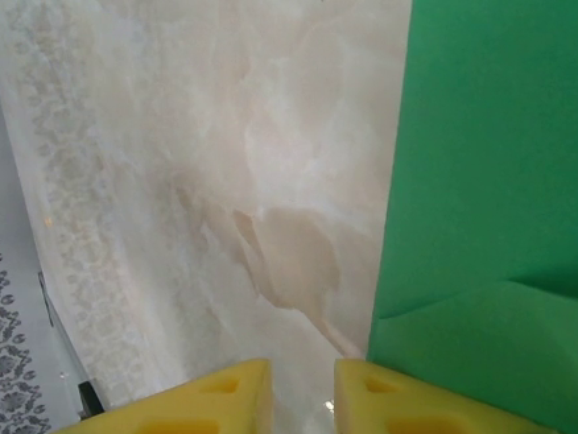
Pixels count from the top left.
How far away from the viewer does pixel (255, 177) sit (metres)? 0.111 m
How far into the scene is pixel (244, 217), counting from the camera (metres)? 0.121 m
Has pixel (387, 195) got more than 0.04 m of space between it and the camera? yes
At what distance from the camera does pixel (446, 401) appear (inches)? 2.9 in
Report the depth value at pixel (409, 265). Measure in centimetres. 7.8 cm
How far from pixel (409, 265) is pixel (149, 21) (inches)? 3.9 in
